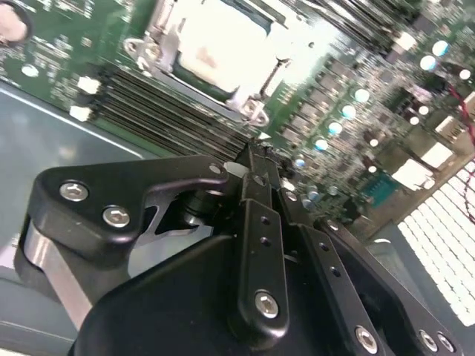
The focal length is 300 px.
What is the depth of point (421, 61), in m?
0.18
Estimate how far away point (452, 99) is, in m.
0.19
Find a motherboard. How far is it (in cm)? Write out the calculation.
Position in the image: (345, 84)
Edge pixels: (72, 116), (460, 116)
Apparent size = 460 − 72 = 388 px
Physical size ≈ 24.7 cm
Distance = focal length × physical size / apparent size = 300 × 24.7 / 388 = 19.1 cm
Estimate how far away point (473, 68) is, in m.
0.18
